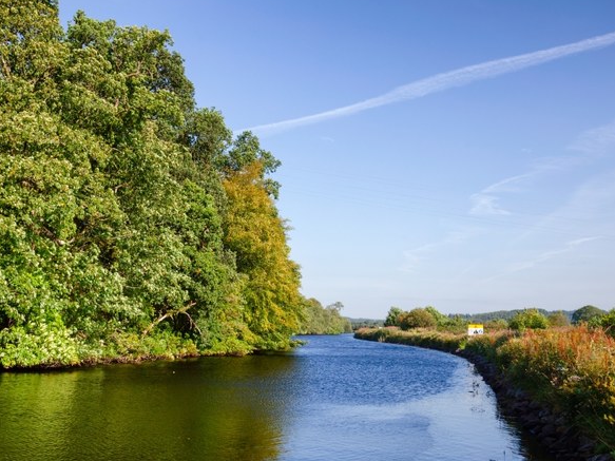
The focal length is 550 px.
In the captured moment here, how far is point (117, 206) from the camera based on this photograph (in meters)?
31.2

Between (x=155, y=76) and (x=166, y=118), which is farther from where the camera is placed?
(x=155, y=76)

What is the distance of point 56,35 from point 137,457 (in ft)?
90.4

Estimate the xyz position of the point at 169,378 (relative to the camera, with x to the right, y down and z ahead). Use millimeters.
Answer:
(-8026, 8548, 31557)

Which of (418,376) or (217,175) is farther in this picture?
(217,175)

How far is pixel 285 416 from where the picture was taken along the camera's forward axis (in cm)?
2184

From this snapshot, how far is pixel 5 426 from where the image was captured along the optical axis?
55.0 feet

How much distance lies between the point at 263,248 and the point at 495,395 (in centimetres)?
3079

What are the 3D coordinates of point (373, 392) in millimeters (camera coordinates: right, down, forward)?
(3639, 9019, 31099)

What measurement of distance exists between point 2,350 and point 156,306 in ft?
60.1

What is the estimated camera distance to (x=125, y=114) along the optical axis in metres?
32.9

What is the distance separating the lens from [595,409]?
17.2 meters

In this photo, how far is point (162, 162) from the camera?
3300cm

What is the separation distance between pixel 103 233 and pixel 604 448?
2685cm

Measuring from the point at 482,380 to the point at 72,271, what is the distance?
28349 mm

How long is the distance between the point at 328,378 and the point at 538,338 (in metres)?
14.3

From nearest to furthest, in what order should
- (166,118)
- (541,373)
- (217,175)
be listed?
(541,373) → (166,118) → (217,175)

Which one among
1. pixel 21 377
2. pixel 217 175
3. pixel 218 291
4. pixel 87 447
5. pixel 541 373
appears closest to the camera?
pixel 87 447

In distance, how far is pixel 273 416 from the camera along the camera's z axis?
21.7 meters

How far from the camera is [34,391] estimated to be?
77.5 feet

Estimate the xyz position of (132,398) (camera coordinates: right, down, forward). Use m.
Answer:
(-7.58, 7.25, 23.45)

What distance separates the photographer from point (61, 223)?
27.5 metres

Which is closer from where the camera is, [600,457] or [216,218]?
[600,457]
